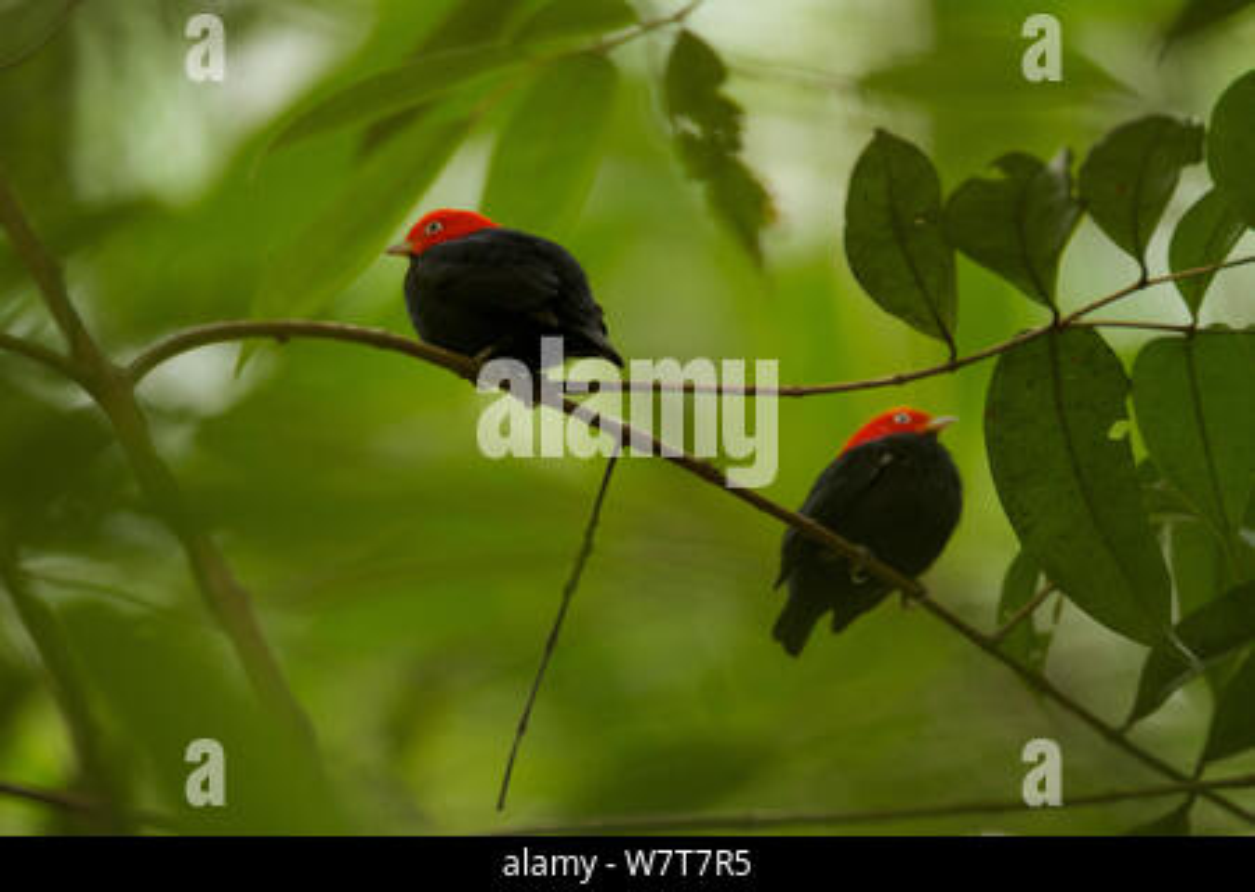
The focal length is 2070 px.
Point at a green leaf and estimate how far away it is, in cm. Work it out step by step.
Pixel: (1075, 478)
Edges: (1030, 341), (1136, 639)
Size in pixels = sqrt((1136 - 1030)^2 + (639 - 341)^2) = 316 px
Real size ≈ 9.4 cm
Distance from the camera = focal length * real size / size in pixels = 2070 * 9.4 / 316 = 61.6 cm
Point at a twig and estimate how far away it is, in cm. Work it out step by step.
Pixel: (556, 628)
Edges: (497, 809), (614, 455)
Size in pixels = sqrt((614 - 497)^2 + (809 - 455)^2) = 373 px
Real size ≈ 11.1 cm
Distance from the camera = focal length * real size / size in pixels = 2070 * 11.1 / 373 = 61.6 cm
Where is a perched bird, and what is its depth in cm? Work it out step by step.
Pixel: (871, 517)
Edges: (785, 648), (941, 419)
Size in pixels = sqrt((941 - 785)^2 + (648 - 419)^2) = 277 px
Real size ≈ 9.9 cm
Distance from the camera = focal length * real size / size in pixels = 2070 * 9.9 / 277 = 74.0 cm
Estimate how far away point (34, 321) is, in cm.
60.6
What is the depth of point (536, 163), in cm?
71.3
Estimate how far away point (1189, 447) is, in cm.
62.9
